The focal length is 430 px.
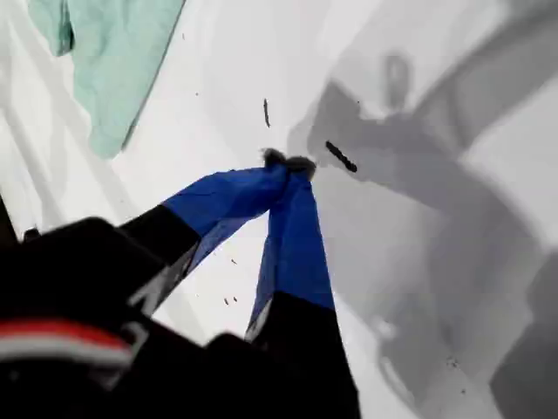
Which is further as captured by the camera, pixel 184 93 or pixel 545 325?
pixel 184 93

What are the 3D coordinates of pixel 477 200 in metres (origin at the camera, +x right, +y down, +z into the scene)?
(0.086, -0.004, 0.184)

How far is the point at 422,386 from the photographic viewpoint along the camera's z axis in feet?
0.747

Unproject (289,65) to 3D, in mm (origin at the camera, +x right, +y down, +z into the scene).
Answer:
(8, -81, 242)

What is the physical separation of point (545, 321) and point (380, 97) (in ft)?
0.393

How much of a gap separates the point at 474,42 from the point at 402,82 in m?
0.034

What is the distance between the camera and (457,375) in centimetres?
21.1

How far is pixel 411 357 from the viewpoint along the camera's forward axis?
228 millimetres

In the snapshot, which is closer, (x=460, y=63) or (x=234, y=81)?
(x=460, y=63)

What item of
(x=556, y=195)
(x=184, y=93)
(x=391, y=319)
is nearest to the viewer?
(x=556, y=195)

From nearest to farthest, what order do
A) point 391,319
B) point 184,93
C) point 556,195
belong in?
point 556,195 → point 391,319 → point 184,93

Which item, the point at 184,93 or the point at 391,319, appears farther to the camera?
the point at 184,93

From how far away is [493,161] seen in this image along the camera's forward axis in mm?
175

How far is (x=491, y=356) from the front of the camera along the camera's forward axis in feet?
0.643

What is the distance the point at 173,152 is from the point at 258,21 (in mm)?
142

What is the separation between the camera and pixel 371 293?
0.238 m

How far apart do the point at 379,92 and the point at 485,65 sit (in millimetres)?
49

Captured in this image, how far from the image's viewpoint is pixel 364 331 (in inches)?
9.76

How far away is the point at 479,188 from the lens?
0.596ft

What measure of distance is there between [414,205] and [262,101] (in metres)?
0.115

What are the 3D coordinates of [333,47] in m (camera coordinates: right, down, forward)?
(0.029, -0.082, 0.218)

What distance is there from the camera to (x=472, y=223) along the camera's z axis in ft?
0.616

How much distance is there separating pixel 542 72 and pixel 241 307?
0.844 ft
